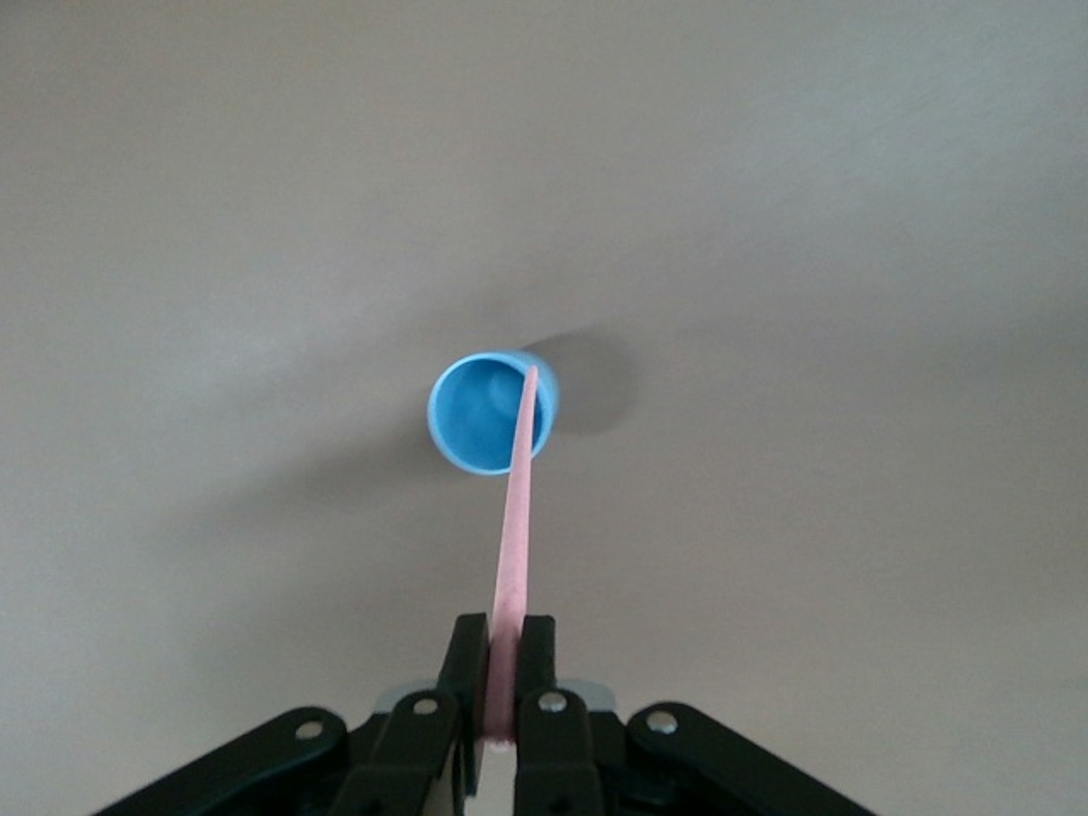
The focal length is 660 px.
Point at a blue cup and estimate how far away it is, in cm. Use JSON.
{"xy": [473, 400], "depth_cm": 49.9}
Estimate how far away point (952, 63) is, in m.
0.430
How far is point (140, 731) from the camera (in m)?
0.660
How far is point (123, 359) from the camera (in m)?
0.573
